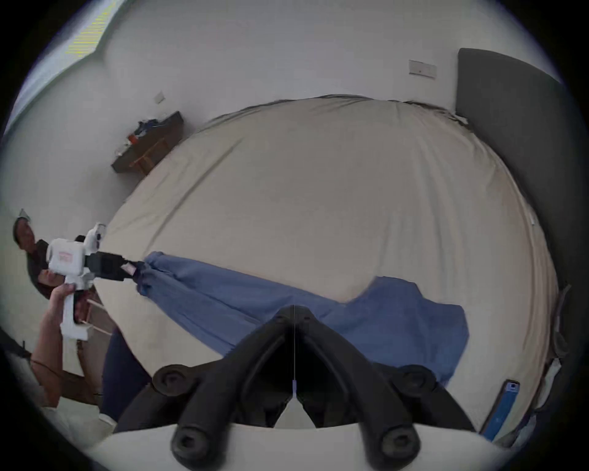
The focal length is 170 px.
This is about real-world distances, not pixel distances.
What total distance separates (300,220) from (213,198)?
285 millimetres

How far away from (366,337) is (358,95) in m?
1.272

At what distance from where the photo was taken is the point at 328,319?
0.226 meters

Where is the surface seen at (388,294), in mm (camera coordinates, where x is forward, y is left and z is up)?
(229, -141, -88)

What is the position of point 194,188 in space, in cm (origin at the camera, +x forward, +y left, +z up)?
(53.5, 35.3, 16.7)

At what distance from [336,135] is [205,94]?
1.306m

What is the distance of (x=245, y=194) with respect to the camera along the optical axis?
442 millimetres

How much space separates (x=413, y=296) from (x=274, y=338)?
0.243m

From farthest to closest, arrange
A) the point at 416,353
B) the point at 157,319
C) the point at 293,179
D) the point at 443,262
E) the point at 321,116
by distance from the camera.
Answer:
the point at 321,116 → the point at 293,179 → the point at 157,319 → the point at 443,262 → the point at 416,353

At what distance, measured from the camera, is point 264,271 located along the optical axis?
12.01 inches

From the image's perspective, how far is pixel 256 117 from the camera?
2.864 feet

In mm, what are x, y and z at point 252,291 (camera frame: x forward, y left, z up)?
(270, 67, -91)

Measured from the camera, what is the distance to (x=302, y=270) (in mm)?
291

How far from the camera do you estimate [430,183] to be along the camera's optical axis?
1.105 feet

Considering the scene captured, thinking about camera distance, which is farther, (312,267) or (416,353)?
(312,267)

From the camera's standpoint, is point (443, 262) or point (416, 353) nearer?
point (416, 353)

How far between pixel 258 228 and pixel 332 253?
0.541 feet

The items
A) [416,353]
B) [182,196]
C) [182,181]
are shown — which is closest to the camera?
[416,353]

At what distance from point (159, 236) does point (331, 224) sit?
495 mm

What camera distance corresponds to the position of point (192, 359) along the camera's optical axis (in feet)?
0.722

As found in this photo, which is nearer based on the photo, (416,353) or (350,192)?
(416,353)

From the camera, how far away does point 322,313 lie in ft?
0.763

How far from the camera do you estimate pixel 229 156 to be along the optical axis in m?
0.610
